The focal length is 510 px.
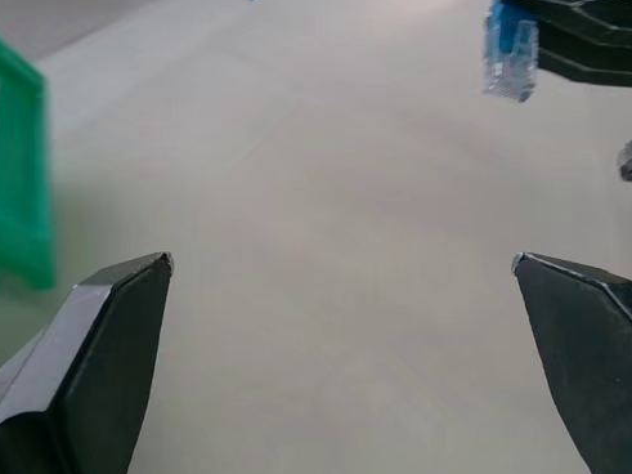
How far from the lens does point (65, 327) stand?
69mm

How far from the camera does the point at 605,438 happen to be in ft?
0.245

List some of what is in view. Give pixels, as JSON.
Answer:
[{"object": "small clear-blue plug", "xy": [509, 48]}]

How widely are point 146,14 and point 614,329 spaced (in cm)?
38.3

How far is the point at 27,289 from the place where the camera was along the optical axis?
177 mm

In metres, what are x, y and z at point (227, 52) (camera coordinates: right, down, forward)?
(-0.061, -0.128, 0.349)

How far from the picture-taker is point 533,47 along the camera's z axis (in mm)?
126

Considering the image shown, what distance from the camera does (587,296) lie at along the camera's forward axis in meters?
0.082

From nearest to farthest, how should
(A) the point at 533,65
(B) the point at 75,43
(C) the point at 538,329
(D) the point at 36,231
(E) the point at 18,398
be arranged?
(E) the point at 18,398 → (C) the point at 538,329 → (A) the point at 533,65 → (D) the point at 36,231 → (B) the point at 75,43

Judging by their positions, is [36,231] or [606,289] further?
[36,231]

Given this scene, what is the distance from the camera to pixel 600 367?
3.03 inches

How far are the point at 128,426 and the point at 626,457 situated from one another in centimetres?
7.2

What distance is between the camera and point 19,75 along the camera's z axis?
0.651 ft

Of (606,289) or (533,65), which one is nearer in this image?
(606,289)

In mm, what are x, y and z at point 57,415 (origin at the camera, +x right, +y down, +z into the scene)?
(-31, 21, 59)

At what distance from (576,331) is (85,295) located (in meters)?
0.078

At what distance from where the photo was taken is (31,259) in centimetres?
16.2

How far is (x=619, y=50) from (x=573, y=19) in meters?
0.016
